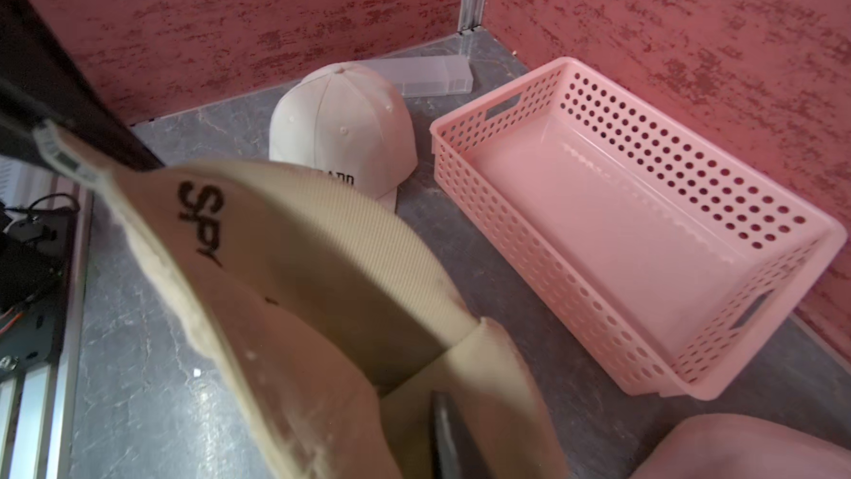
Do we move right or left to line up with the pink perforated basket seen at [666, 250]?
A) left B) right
B)

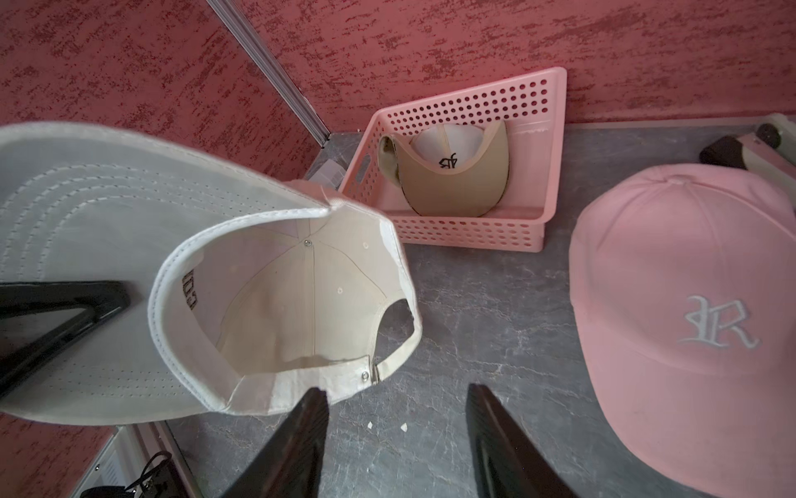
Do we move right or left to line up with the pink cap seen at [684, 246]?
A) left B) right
B)

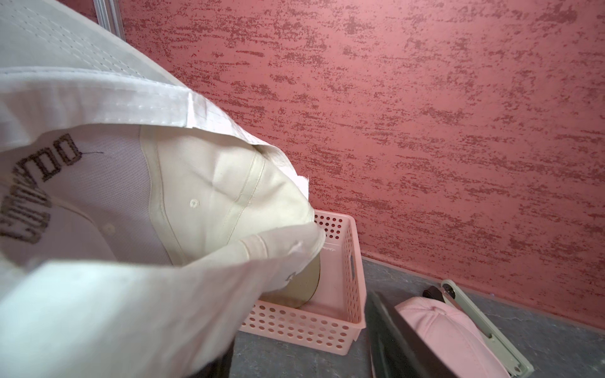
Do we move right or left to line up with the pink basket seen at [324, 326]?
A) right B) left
A)

